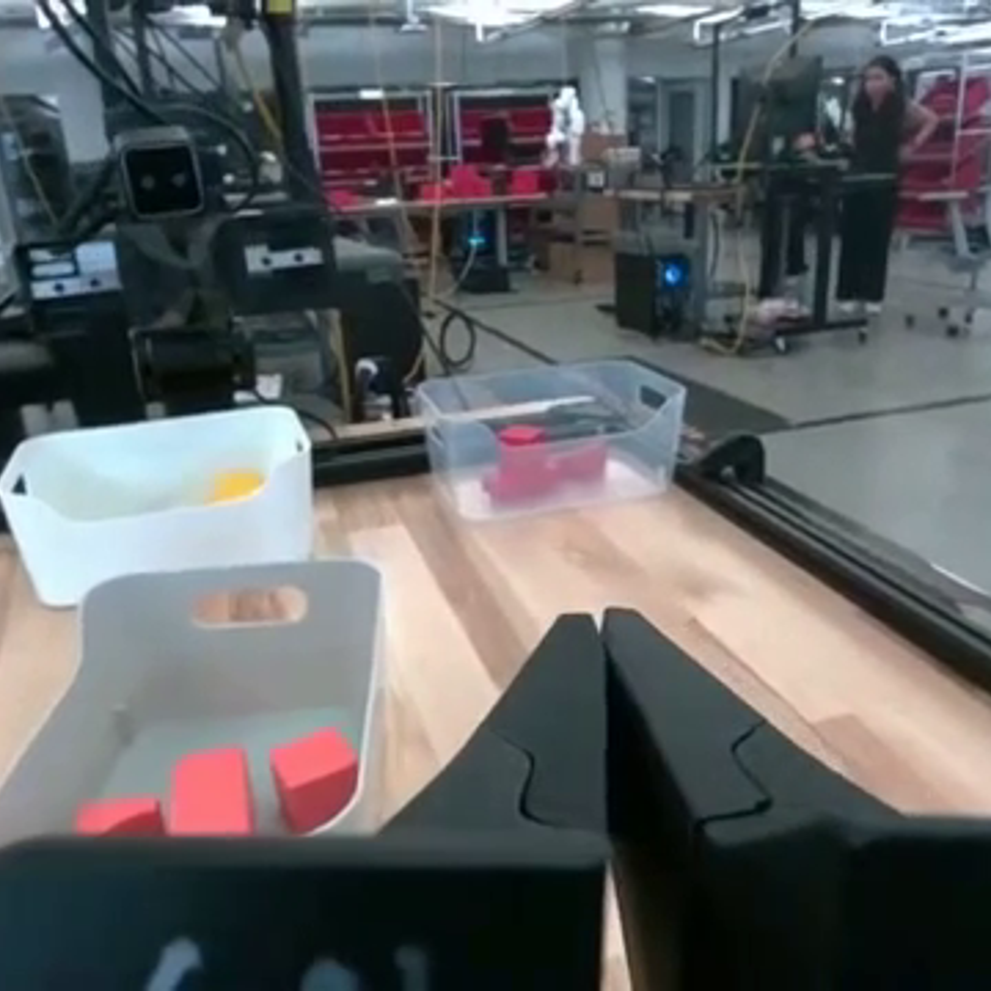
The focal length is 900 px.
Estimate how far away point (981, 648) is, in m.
0.45
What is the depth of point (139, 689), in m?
0.43
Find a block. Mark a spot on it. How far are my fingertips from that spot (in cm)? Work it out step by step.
Where the fingertips would meet: pixel (588, 652), depth ≈ 10.9 cm
Block: pixel (210, 774), depth ≈ 35.4 cm
Ahead = object depth - fingertip depth = 35.4 - 10.9 = 24.5 cm
Right of the fingertips ≈ -12.6 cm
Down from the fingertips ≈ 9.1 cm
Straight-line distance = √(ahead² + right² + down²) = √(24.5² + (-12.6)² + 9.1²) = 29.0 cm
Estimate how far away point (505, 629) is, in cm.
52.1
